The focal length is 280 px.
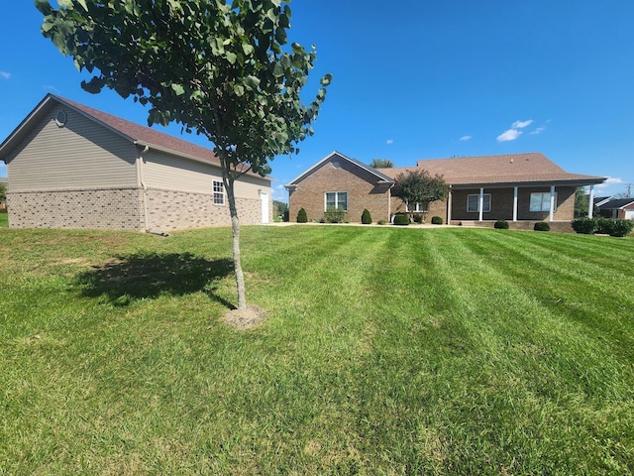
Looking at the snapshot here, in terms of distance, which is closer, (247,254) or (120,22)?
(120,22)

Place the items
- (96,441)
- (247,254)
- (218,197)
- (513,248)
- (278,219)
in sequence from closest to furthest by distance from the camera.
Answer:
(96,441), (247,254), (513,248), (218,197), (278,219)

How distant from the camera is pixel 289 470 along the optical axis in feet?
5.73

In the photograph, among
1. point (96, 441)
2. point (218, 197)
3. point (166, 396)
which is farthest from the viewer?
point (218, 197)

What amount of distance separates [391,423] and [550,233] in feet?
61.0

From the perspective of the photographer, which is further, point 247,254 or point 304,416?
point 247,254

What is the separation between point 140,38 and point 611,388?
17.7ft

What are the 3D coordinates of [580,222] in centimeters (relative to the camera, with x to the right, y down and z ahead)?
(1624, -95, 1700)

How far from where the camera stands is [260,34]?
2.83m

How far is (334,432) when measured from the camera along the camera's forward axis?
201cm

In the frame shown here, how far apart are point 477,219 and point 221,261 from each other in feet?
71.7

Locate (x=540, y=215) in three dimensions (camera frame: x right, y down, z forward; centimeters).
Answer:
(1743, -174, 2148)

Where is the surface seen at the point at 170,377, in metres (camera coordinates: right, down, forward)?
(-1.36, 1.30, 2.56)

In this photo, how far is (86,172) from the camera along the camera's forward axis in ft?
41.7

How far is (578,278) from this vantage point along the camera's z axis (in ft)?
18.6

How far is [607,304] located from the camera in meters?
4.21

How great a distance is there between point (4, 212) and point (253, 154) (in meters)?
46.1

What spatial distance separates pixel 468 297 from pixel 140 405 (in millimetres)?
4607

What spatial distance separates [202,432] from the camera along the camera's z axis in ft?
6.58

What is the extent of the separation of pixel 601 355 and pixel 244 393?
3.62 meters

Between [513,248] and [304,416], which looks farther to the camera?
[513,248]

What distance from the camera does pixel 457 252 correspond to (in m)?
8.46

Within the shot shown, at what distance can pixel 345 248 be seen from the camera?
9039 millimetres
